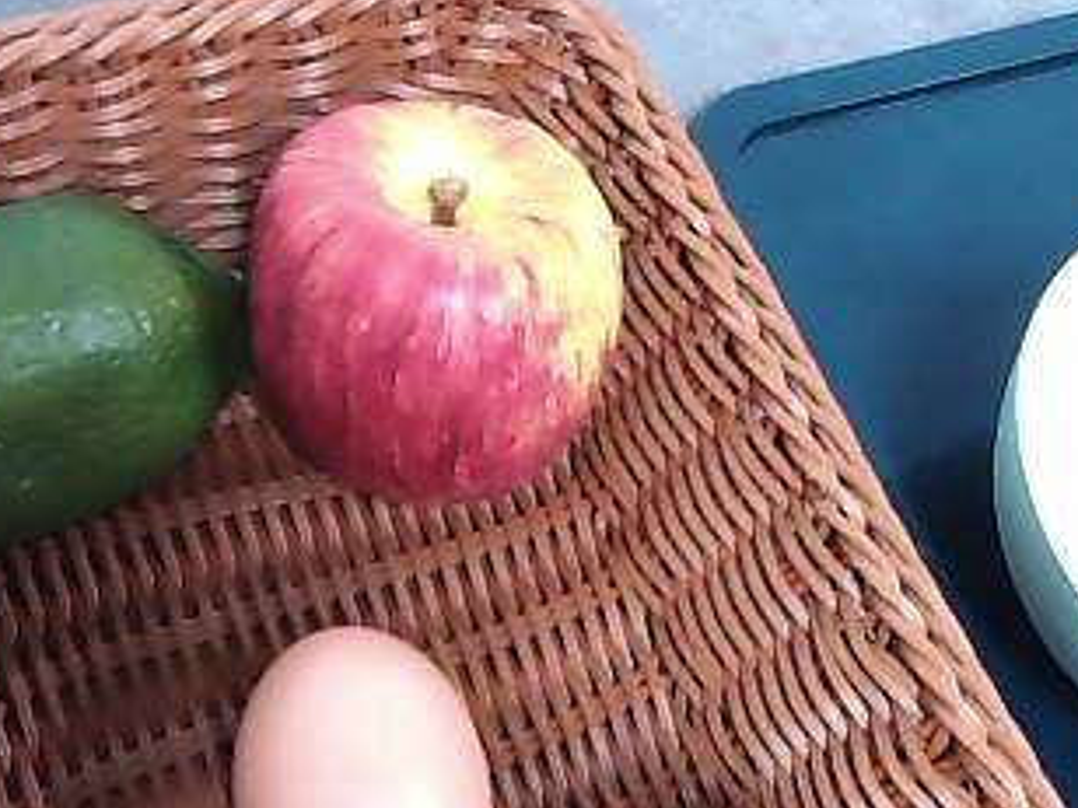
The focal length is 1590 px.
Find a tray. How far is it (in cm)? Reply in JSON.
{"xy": [915, 190], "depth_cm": 41.5}
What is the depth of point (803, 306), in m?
0.392
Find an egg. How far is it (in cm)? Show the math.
Pixel: (362, 774)
Endpoints: (236, 799), (491, 799)
Apparent span = 491 - 236 = 255 px
Real span ~ 4.3 cm
Depth = focal length * real span / apparent span = 1590 * 4.3 / 255 = 26.8 cm
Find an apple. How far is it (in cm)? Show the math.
Pixel: (432, 250)
Endpoints: (435, 103), (435, 501)
Apparent span = 501 - 103 = 398 px
Real span ~ 7.5 cm
Depth = focal length * real span / apparent span = 1590 * 7.5 / 398 = 30.0 cm
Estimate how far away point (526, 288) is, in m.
0.282
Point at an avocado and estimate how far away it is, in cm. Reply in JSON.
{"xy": [12, 365], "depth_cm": 27.2}
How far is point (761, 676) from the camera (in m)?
0.313
